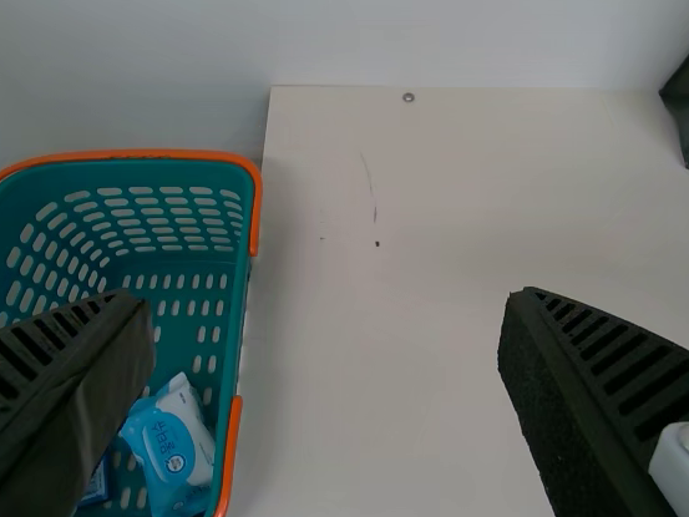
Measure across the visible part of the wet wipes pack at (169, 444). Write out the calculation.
Physical size: about 13.0 cm
Edges: (151, 397), (197, 512)
Size in pixels = sqrt((197 - 151)^2 + (512 - 397)^2) = 124 px
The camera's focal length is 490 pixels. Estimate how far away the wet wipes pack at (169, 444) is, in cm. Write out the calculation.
Distance = focal length * physical size / size in pixels = 490 * 13.0 / 124 = 51.4 cm
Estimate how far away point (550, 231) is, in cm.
51.2
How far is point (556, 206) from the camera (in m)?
0.525
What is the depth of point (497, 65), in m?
0.576
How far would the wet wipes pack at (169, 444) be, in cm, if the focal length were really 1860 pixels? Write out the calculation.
Distance = focal length * physical size / size in pixels = 1860 * 13.0 / 124 = 195.0 cm
